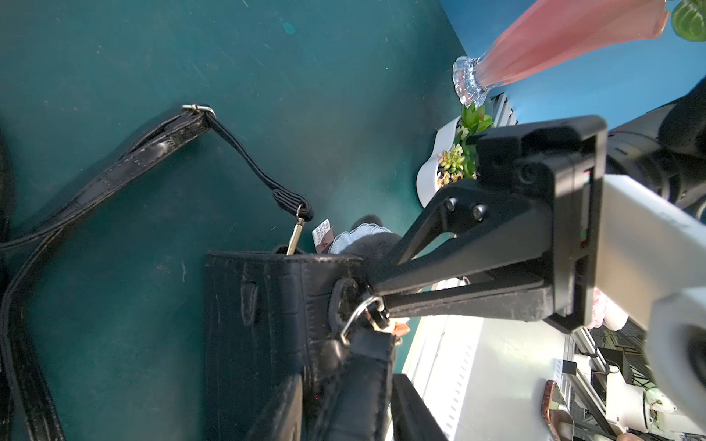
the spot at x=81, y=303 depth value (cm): 15.2
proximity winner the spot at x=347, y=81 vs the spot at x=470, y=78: spot at x=347, y=81
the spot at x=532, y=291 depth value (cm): 11.8
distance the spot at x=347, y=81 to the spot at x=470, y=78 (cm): 26.6
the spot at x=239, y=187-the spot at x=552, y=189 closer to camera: spot at x=552, y=189
